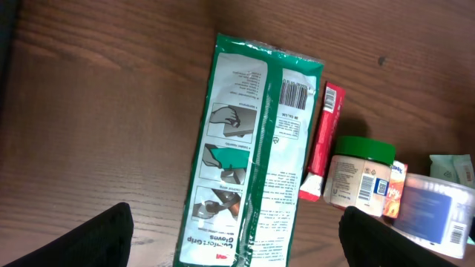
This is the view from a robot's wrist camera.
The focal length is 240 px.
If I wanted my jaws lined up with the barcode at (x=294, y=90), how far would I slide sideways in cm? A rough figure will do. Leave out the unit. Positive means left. -7
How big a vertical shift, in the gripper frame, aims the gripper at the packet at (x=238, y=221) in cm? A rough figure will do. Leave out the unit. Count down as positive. +13
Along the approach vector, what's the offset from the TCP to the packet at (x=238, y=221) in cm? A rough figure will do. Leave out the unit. 13
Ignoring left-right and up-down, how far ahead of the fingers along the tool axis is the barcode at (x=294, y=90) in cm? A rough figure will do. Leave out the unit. 22
